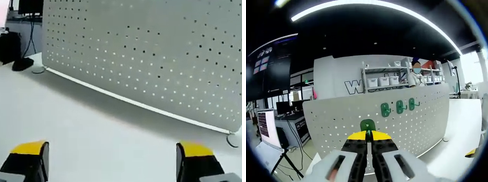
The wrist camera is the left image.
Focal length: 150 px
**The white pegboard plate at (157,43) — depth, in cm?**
Looks like 32.8 cm.

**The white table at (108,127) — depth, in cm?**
Looks like 33.0 cm.

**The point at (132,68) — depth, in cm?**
Looks like 38.1 cm.

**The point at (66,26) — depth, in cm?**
Looks like 39.7 cm.

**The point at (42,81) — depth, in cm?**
Looks like 43.7 cm.

